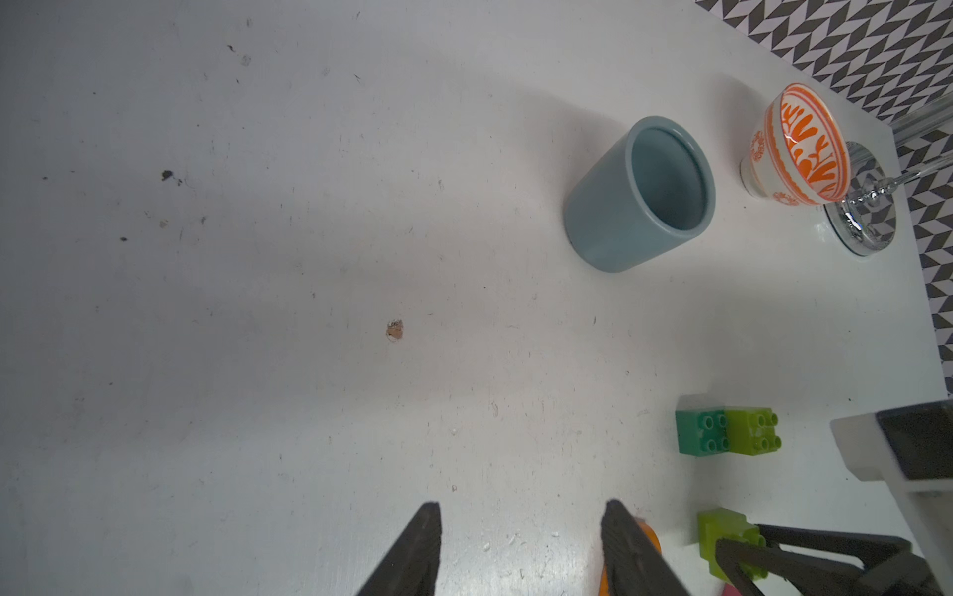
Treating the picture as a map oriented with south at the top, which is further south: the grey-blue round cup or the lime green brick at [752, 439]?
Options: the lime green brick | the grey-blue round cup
the grey-blue round cup
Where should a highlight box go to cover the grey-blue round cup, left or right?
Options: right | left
right
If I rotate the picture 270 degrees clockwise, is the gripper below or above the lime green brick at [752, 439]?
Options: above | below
below
